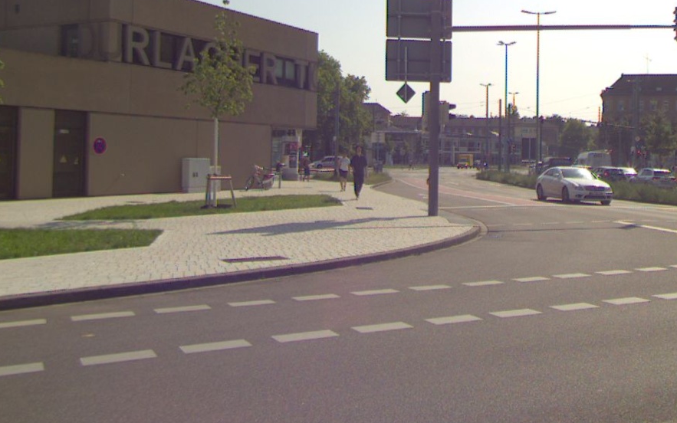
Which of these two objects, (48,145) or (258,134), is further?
(258,134)

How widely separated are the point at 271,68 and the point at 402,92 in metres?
15.4

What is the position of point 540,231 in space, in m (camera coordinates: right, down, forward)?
(4.14, 0.41, 15.16)

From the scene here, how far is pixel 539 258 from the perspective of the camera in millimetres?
11002

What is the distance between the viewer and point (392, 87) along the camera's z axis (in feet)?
70.2

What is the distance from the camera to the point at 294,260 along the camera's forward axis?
34.7 ft

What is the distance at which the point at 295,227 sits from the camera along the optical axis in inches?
625

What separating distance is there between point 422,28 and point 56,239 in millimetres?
11588

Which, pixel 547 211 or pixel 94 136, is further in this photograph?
pixel 94 136

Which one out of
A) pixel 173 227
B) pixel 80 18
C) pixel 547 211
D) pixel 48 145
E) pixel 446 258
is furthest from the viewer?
pixel 80 18

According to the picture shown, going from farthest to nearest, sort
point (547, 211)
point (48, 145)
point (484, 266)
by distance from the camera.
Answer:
point (48, 145) > point (547, 211) > point (484, 266)

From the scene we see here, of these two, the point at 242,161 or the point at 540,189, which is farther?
the point at 242,161

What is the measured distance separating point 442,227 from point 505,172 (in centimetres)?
4355

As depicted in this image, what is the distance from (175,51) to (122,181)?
5.49m

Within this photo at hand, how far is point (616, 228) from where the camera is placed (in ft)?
50.5

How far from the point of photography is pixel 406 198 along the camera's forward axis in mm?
25739

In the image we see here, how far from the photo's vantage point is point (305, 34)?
124ft

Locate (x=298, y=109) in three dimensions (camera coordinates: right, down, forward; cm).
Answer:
(-190, -483, 3749)

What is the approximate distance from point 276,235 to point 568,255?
557 centimetres

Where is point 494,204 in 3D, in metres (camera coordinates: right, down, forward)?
(4.94, -0.18, 23.44)

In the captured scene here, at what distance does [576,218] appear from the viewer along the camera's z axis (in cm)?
1801

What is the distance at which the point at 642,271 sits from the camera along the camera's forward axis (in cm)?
932

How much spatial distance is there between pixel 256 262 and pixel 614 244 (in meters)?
5.92
